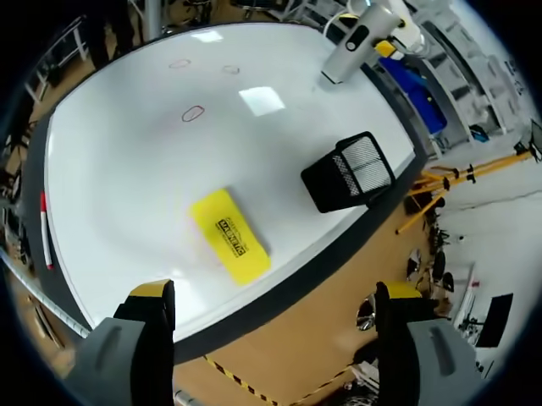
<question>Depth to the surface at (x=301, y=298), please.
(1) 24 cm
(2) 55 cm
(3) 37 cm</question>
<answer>(1) 24 cm</answer>
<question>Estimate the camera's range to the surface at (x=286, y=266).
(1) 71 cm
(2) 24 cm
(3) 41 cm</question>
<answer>(2) 24 cm</answer>
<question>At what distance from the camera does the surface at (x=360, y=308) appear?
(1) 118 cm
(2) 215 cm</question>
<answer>(1) 118 cm</answer>
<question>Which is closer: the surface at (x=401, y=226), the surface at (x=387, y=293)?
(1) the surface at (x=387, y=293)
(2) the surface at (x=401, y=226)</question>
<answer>(1) the surface at (x=387, y=293)</answer>
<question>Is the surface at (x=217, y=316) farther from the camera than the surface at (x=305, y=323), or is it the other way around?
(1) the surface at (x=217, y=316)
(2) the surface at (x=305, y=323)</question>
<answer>(2) the surface at (x=305, y=323)</answer>
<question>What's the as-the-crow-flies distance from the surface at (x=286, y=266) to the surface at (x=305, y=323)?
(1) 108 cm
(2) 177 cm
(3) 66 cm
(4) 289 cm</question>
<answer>(1) 108 cm</answer>
